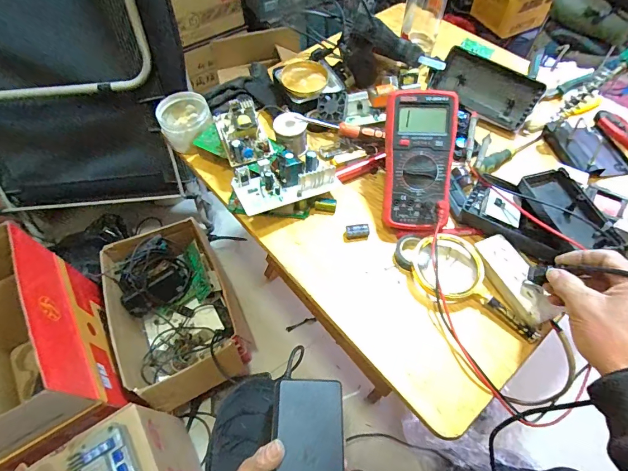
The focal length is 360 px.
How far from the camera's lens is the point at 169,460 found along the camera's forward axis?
0.669 meters

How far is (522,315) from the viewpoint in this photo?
43.0cm

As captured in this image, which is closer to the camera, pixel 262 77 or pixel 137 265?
pixel 262 77

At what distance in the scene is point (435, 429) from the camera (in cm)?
38.6

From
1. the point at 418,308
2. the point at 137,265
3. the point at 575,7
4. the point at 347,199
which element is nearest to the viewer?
the point at 418,308

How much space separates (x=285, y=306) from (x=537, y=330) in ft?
2.284

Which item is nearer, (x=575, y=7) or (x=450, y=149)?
(x=450, y=149)

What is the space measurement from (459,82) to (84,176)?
945 millimetres

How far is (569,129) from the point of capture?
1.859ft

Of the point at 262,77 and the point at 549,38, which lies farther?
the point at 549,38

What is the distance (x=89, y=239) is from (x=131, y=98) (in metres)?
0.536

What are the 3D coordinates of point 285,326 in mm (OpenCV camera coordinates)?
(-81, 254, 1012)

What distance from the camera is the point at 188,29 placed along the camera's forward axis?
3.645ft

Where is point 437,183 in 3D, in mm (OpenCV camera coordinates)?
(166, -69, 485)

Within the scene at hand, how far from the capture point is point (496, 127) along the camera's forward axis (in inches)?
24.18

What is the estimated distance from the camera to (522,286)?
44.0 centimetres

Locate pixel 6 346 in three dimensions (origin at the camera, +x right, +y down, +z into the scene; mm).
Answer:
(-773, 279, 909)

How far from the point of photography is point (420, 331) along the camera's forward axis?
448mm

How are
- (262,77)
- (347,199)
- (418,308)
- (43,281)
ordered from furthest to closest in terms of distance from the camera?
1. (43,281)
2. (262,77)
3. (347,199)
4. (418,308)

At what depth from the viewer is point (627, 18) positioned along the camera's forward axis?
998mm

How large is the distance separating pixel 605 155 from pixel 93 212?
1246mm

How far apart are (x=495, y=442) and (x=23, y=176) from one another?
52.21 inches

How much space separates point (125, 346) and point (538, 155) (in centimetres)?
93.8
